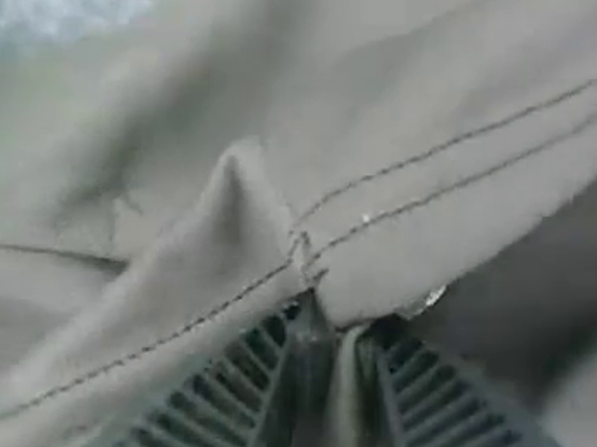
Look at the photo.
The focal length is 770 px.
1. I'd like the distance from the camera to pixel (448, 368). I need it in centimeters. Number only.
11.4
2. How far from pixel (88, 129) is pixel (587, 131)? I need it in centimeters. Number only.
9.9
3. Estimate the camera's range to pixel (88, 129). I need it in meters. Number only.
0.161
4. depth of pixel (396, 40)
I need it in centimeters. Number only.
15.6
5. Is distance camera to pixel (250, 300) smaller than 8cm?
no
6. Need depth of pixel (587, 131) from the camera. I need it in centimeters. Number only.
14.5
